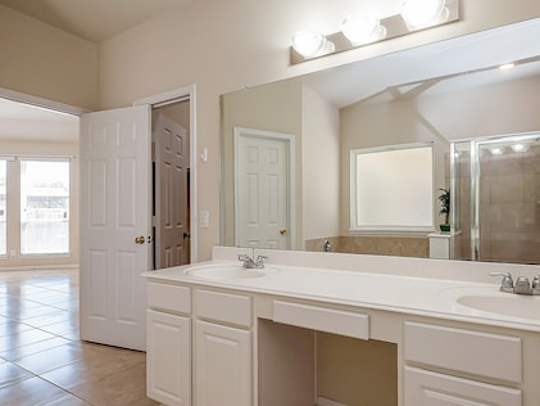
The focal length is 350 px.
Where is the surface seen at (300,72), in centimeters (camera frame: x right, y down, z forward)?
(19, -76, 205)

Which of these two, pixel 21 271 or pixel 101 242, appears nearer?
pixel 101 242

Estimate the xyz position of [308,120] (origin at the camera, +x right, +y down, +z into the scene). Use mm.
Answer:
(233, -476, 2003)

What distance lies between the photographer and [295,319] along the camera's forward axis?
1.38 m

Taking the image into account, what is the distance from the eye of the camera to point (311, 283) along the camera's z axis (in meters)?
1.58

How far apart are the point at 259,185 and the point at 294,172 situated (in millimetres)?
277

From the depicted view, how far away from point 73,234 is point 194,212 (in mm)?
5968

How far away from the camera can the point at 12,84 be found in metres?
2.83

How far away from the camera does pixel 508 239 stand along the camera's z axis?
1376 millimetres

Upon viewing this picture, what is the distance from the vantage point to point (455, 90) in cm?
153

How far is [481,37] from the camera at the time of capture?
4.76 ft

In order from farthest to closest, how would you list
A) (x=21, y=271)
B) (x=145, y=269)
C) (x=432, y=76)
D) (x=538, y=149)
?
(x=21, y=271), (x=145, y=269), (x=432, y=76), (x=538, y=149)

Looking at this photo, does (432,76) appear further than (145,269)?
No

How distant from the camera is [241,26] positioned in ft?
7.65

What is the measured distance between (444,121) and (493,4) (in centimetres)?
52

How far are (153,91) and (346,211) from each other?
6.34 feet

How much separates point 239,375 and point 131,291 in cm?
170

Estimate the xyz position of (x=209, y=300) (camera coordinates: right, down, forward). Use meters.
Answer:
(-0.27, 0.46, 1.65)

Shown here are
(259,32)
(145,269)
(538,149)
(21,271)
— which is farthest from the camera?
(21,271)

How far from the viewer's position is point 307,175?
1984mm

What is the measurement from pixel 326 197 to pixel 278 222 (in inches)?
14.7

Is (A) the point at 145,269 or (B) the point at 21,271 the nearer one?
(A) the point at 145,269

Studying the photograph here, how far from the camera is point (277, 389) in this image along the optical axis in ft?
5.33
